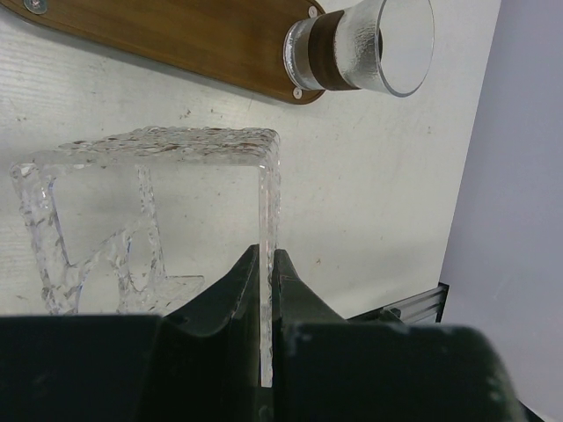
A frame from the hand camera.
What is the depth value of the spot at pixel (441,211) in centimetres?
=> 69.4 centimeters.
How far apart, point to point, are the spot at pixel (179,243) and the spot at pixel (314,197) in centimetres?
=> 18.3 centimeters.
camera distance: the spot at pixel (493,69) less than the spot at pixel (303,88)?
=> No.
